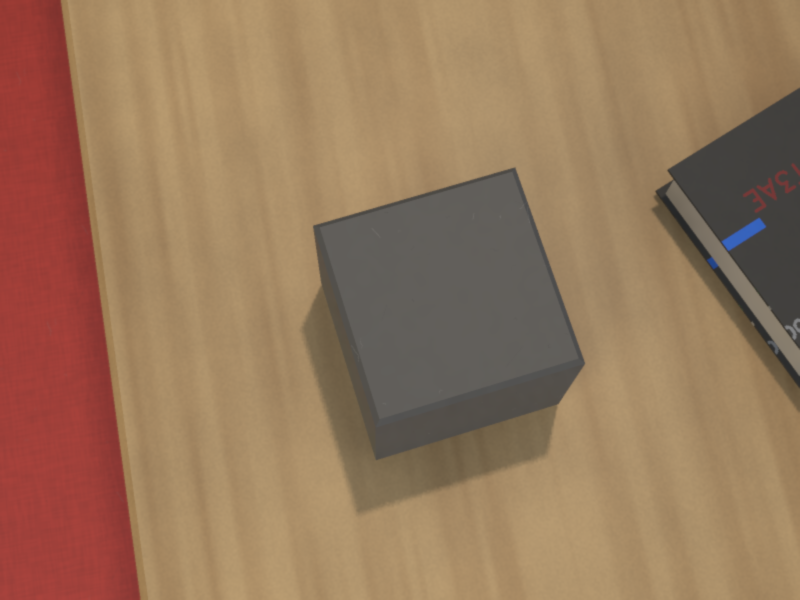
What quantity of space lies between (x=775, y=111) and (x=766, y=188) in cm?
2.0

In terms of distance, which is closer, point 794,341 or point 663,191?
point 794,341

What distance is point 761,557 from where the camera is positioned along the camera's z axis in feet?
1.020

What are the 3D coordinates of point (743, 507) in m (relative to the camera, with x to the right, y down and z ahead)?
(0.080, 0.048, 0.314)

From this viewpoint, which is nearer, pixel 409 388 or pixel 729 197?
pixel 409 388

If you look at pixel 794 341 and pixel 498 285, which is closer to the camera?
pixel 498 285

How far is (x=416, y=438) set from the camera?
0.991ft

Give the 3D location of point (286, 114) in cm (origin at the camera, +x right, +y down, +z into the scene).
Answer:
(-2.9, -4.7, 33.9)

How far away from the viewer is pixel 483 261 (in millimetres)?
282

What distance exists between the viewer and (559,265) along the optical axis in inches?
12.96

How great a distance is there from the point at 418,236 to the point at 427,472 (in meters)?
0.063

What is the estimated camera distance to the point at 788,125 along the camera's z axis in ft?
1.055

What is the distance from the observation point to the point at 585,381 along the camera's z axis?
32.1 cm

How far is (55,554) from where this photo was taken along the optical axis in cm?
92.8

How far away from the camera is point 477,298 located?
27.9 cm

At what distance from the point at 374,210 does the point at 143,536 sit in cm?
9.4

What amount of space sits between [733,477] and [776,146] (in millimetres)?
79

